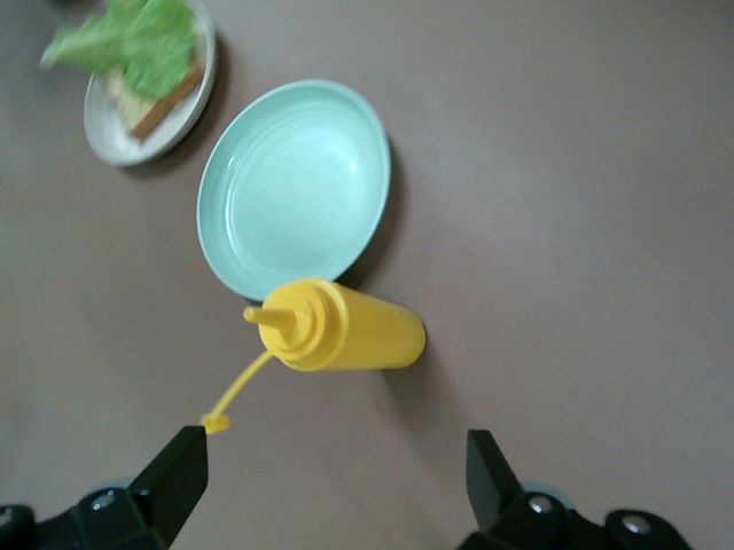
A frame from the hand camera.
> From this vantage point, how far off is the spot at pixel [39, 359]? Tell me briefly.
It's 0.529m away.
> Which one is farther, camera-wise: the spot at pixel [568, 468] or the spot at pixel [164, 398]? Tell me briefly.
My answer is the spot at pixel [164, 398].
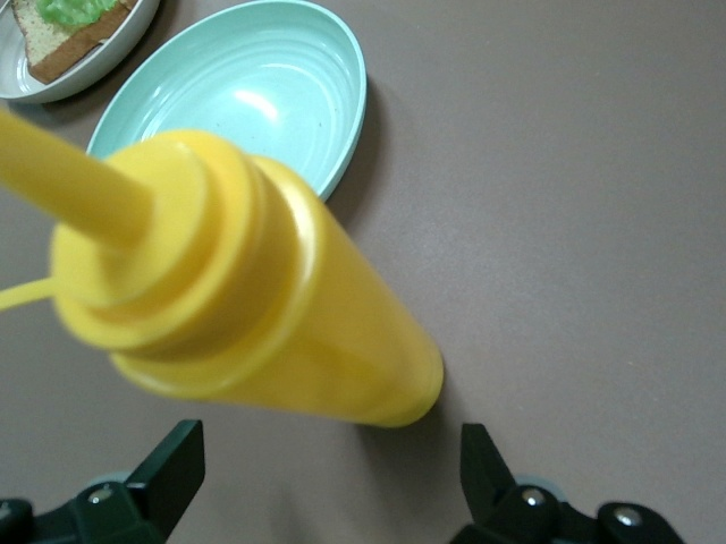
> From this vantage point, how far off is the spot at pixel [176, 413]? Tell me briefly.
It's 0.230m away.
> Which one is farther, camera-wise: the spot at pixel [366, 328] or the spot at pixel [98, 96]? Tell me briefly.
My answer is the spot at pixel [98, 96].
